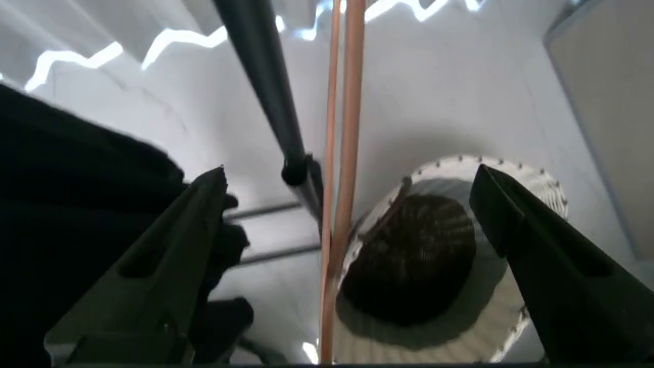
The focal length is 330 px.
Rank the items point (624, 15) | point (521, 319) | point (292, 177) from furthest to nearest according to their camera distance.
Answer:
point (624, 15), point (521, 319), point (292, 177)

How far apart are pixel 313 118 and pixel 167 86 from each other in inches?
20.00

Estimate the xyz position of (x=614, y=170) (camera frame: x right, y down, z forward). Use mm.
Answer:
(901, -44, 1004)

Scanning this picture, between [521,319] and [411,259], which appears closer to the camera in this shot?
[521,319]

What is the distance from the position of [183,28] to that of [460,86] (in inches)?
37.14

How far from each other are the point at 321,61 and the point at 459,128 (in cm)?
51.2

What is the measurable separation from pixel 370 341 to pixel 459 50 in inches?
38.57

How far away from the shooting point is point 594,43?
994 mm

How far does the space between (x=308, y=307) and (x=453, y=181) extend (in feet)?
1.841

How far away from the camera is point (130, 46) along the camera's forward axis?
3.489 ft

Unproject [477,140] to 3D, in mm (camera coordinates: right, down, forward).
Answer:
(508, -145, 1087)

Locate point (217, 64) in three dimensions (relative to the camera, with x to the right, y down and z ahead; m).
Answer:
(-0.366, -0.408, 1.120)

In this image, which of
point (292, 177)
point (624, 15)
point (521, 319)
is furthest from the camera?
point (624, 15)

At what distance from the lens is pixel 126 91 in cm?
110.1

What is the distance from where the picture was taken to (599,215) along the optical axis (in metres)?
1.033

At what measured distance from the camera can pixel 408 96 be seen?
1104mm

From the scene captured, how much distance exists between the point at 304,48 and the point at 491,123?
67.7cm

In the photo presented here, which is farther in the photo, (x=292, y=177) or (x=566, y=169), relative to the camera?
(x=566, y=169)

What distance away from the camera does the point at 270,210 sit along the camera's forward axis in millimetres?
1036

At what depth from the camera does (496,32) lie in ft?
3.740

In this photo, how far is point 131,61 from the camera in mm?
1117

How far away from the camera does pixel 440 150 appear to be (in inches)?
42.42

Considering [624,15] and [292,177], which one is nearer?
[292,177]
